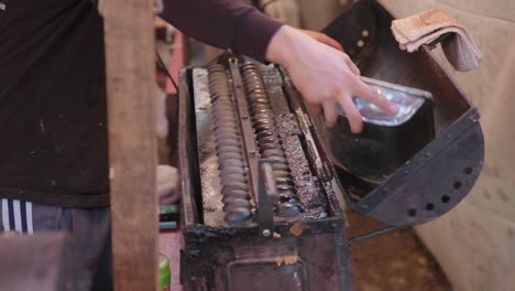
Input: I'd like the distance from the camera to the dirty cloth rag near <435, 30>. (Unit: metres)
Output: 1.5 metres
